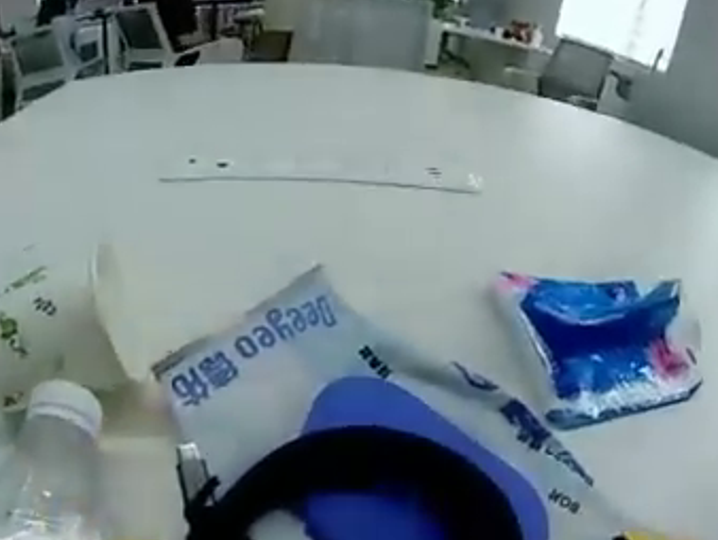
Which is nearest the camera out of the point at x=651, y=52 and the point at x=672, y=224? point at x=672, y=224
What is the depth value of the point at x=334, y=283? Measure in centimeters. 26.8
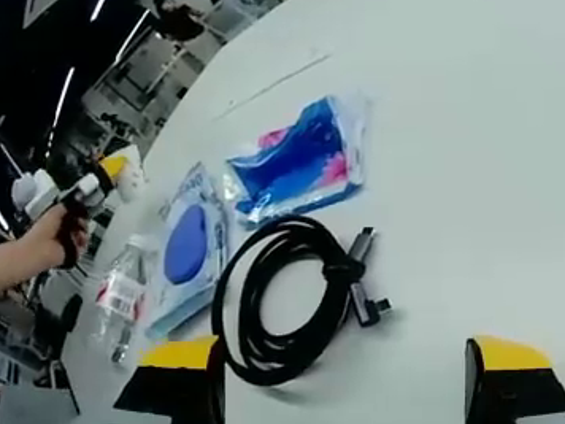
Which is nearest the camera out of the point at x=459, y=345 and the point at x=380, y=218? point at x=459, y=345
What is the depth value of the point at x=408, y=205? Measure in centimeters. 19.1
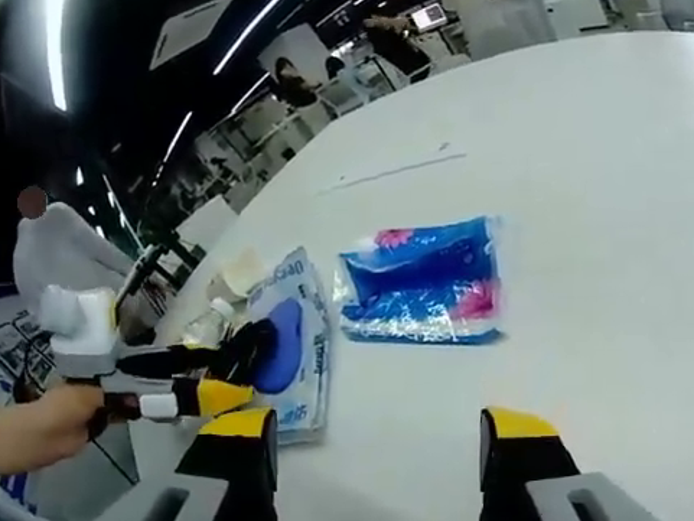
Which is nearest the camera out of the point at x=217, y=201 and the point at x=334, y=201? point at x=334, y=201
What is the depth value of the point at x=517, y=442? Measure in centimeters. 6.6
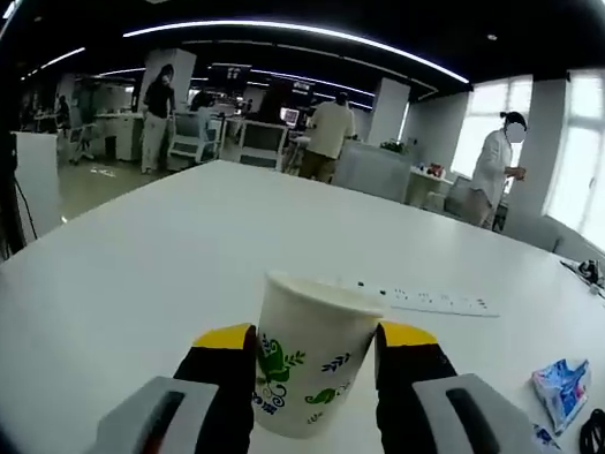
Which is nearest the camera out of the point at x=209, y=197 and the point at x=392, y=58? point at x=209, y=197
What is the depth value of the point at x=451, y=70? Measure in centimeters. 303.3
